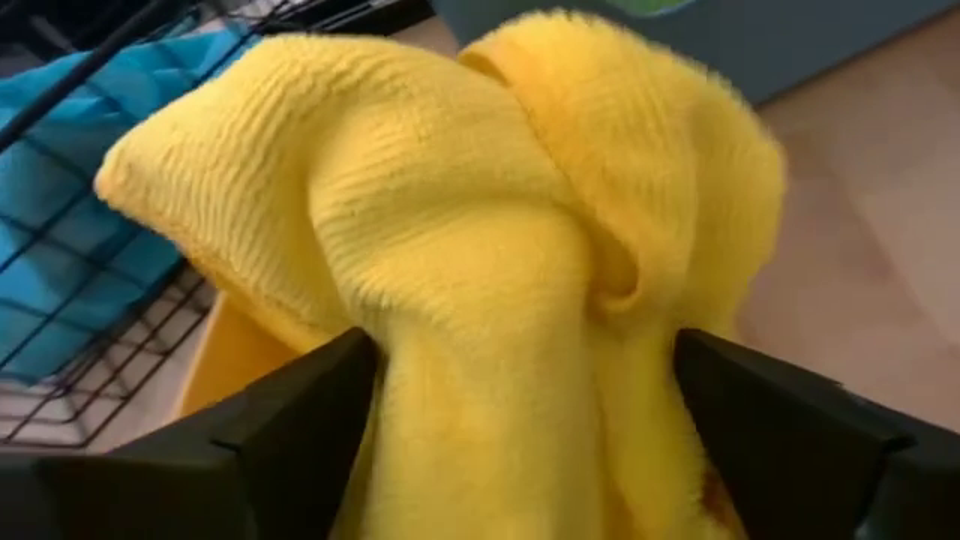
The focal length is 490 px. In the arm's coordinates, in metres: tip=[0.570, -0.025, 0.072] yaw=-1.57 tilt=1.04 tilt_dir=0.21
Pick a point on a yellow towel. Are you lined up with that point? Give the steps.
Yellow towel: at (510, 392)
Going straight down, the gripper lands at: (528, 359)
Offset right in the picture ~ 0.003 m
Offset up in the picture ~ -0.019 m
Picture right, in the arm's axes = (cos(yaw), sin(yaw)) = (cos(-1.57), sin(-1.57)) = (0.001, -1.000)
Picture up, in the arm's axes = (-sin(yaw), cos(yaw)) = (1.000, 0.001)
Move = offset right * picture right + offset up * picture up = 0.003 * (0.001, -1.000) + (-0.019) * (1.000, 0.001) = (-0.019, -0.003) m
New position = tip + move = (0.570, -0.025) + (-0.019, -0.003) = (0.551, -0.028) m
Length of the move = sqrt((-0.019)**2 + (-0.003)**2) = 0.019 m
Lined up (within 0.02 m)? 0.019 < 0.02, so yes
